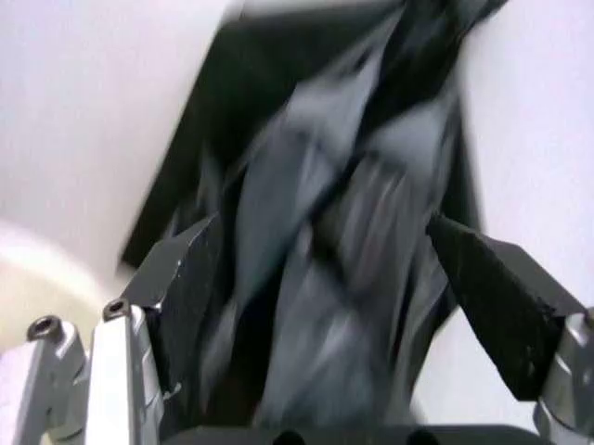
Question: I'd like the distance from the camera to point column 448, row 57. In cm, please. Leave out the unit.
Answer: 27.7

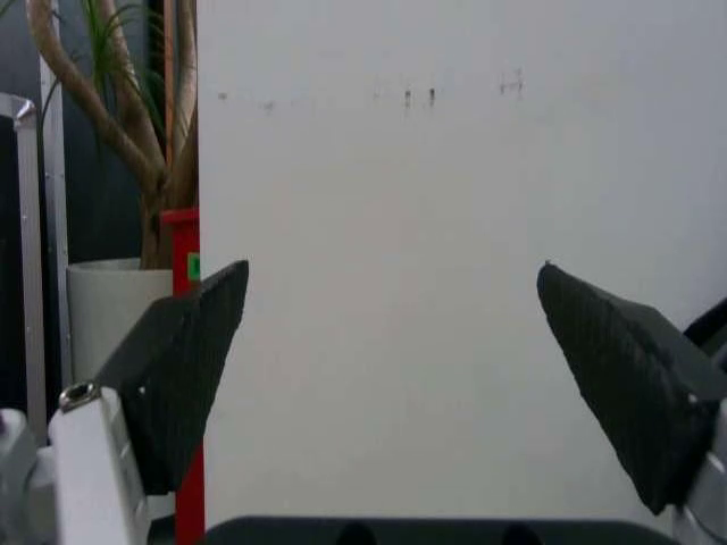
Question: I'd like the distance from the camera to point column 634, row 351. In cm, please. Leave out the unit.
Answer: 8.3

